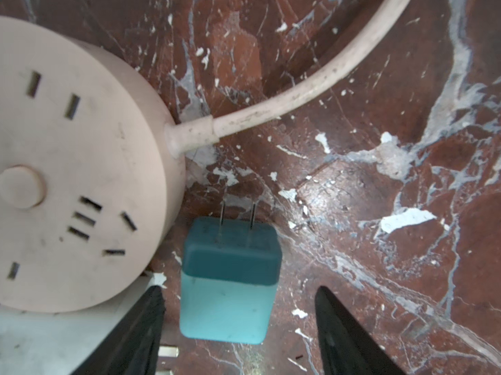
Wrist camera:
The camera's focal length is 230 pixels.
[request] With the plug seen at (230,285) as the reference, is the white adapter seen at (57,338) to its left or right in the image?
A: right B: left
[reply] B
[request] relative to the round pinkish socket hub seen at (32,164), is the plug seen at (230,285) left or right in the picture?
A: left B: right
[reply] B
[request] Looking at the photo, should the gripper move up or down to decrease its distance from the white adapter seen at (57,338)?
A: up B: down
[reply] B
